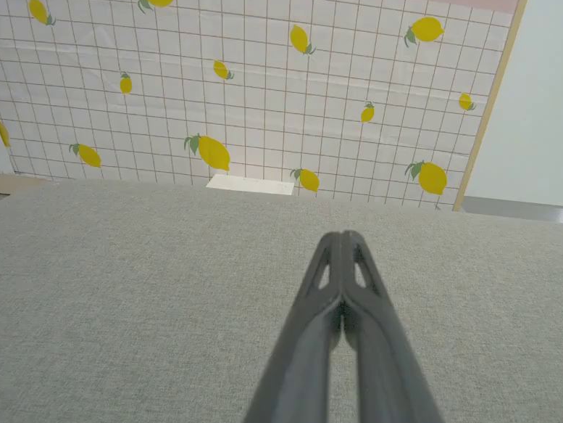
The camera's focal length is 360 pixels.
Prompt: What's the z-distance of the spot at (464,390) from the camera? Report lengths in cm.
Response: 22.2cm

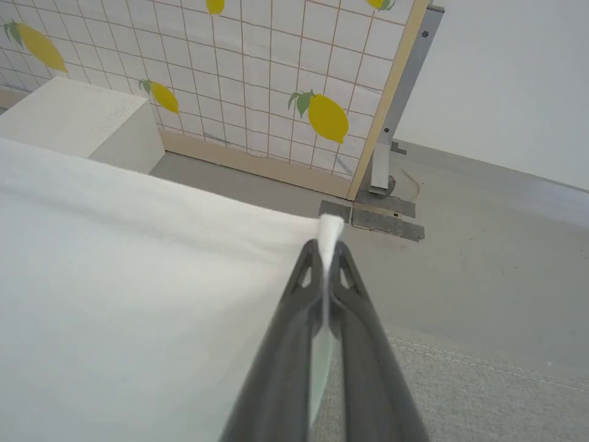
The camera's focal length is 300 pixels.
Prompt: What's the z-distance of the spot at (420,291) from the camera? Report lengths in cm.
Response: 59.4cm

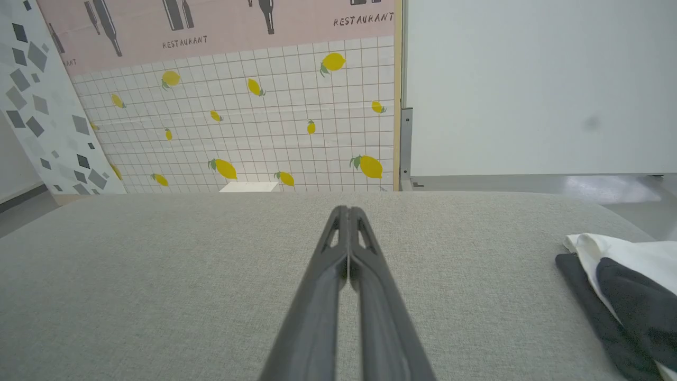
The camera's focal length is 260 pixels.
Prompt: What's the z-distance of the spot at (515,106) from the camera? Report lengths in cm.
Response: 92.7cm

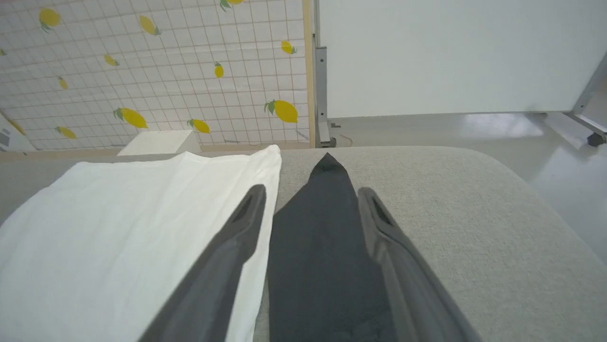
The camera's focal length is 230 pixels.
Prompt: What's the z-distance of the spot at (450,22) from the camera? Report lengths in cm.
Response: 78.9cm

